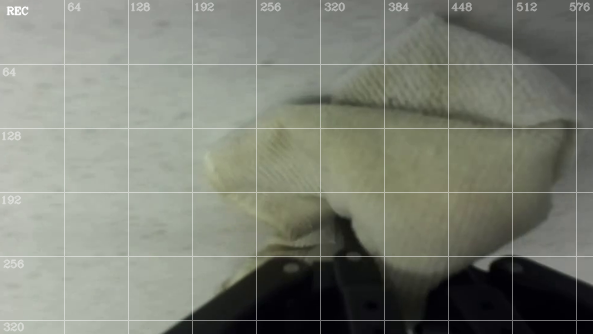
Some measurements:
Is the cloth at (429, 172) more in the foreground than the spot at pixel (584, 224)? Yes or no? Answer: yes
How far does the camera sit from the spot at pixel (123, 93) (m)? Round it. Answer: 0.15
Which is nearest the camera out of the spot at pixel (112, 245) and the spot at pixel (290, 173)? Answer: spot at pixel (290, 173)
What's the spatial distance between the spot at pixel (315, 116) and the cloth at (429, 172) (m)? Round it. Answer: 0.04
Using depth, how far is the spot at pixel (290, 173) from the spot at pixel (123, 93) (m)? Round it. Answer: 0.06
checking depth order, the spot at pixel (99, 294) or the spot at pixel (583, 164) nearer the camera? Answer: spot at pixel (583, 164)
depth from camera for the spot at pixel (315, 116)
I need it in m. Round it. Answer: 0.15
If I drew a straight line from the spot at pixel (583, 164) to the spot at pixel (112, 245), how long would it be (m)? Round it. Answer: 0.19
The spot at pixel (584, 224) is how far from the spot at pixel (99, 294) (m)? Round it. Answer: 0.22
